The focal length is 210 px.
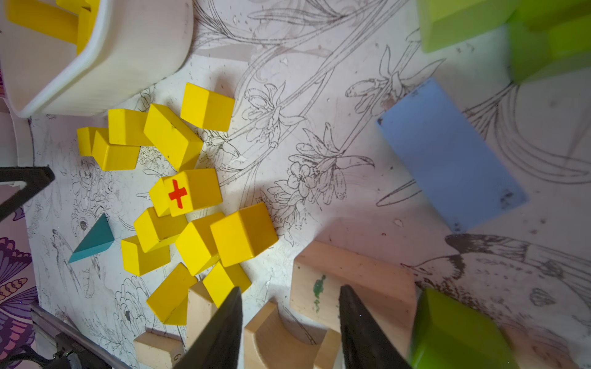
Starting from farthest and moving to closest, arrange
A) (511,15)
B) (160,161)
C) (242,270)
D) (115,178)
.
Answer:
(115,178), (160,161), (242,270), (511,15)

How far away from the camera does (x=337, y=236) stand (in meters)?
0.133

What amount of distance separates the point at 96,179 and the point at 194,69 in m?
0.232

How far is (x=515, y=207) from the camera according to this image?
82mm

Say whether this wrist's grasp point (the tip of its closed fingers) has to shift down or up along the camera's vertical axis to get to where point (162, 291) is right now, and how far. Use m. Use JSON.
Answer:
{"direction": "down", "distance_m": 0.049}

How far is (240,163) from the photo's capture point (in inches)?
6.49

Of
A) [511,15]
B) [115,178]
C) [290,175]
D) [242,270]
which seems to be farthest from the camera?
[115,178]

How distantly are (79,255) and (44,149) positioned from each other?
26.5 cm

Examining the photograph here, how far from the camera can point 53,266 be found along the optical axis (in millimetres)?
413

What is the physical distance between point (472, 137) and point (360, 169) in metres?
0.051

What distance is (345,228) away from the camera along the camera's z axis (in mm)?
130

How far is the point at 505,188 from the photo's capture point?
83mm

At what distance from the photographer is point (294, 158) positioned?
143mm

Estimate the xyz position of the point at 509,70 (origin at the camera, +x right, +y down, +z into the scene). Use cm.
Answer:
(9.5, -4.5, 9.0)

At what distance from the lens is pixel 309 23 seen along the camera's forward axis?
0.425ft

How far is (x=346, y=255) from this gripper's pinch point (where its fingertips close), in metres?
0.044

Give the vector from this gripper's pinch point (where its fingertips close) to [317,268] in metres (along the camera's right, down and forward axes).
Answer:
(0.014, -0.008, 0.014)

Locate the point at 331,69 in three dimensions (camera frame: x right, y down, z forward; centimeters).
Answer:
(2.5, -6.3, 12.6)

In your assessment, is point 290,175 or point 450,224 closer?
point 450,224

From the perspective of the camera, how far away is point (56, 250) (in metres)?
0.396

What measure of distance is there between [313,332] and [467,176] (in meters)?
0.131

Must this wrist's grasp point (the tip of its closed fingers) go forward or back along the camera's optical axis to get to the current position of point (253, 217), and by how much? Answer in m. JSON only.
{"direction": "forward", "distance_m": 0.045}

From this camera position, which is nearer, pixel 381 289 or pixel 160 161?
pixel 381 289

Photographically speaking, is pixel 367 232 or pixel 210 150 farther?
pixel 210 150

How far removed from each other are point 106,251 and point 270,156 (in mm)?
304

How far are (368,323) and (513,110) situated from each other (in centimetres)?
10.4

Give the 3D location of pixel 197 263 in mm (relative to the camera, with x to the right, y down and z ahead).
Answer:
(-68, 57, 154)
